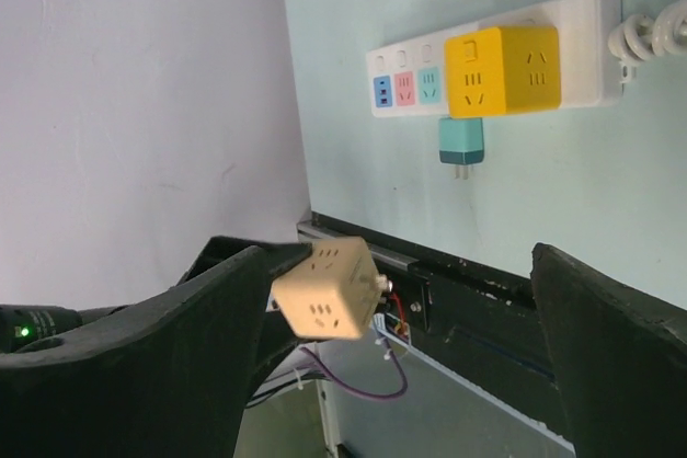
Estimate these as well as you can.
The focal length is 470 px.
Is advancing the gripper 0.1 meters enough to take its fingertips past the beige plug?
Yes.
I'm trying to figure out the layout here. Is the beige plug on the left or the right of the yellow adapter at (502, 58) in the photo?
left
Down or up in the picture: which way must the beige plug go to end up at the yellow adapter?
up
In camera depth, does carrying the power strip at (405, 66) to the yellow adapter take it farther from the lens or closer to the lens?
closer
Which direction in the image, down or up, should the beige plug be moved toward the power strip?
up
